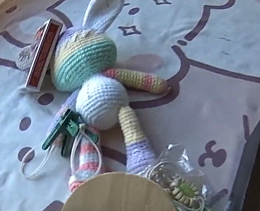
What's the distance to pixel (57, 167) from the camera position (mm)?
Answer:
307
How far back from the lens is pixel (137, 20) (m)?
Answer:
0.446
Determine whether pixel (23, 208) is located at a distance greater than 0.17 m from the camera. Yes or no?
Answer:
Yes.
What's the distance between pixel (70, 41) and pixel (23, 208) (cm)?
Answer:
19.3
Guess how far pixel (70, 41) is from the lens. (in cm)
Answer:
33.4
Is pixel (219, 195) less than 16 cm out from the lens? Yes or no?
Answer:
No.
